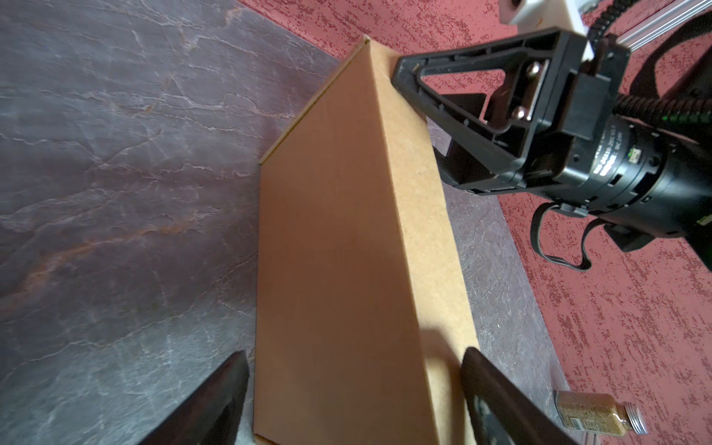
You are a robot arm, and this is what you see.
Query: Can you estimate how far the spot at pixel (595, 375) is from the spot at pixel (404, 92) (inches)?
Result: 32.9 inches
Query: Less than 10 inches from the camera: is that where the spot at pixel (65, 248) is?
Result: Yep
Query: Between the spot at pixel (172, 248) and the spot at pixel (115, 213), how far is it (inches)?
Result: 1.4 inches
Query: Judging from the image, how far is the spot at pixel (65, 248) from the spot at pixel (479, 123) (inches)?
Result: 9.1 inches
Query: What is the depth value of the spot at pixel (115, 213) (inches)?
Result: 6.1 inches
